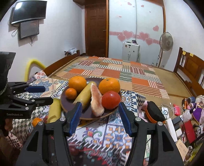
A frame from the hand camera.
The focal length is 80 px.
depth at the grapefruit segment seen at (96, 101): 18.9 centimetres
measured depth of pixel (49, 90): 30.0 centimetres
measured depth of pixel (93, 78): 32.5 centimetres
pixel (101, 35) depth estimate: 230.2 centimetres
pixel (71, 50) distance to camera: 175.5 centimetres
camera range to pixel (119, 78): 73.7 centimetres
